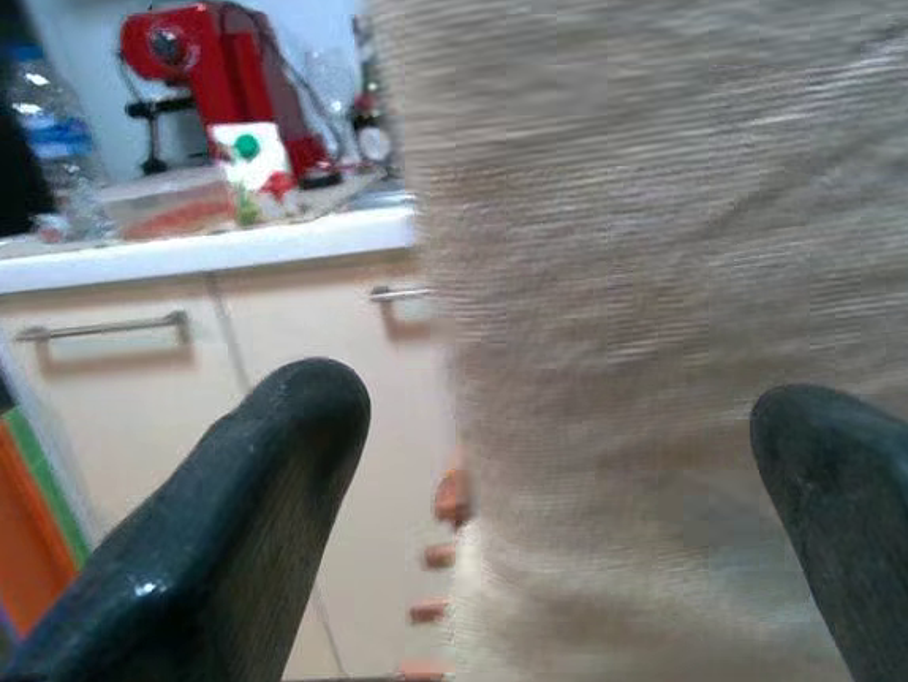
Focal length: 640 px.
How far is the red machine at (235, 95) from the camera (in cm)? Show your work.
Physical span ~ 15.0 cm
Edges: (210, 127), (277, 44)
Apparent span = sqrt((277 - 210)**2 + (127 - 44)**2) = 107 px
Depth = focal length * physical span / apparent span = 640 * 15.0 / 107 = 89.7 cm
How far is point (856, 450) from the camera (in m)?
0.076
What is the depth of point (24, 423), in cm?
83.4
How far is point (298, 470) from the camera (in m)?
0.076
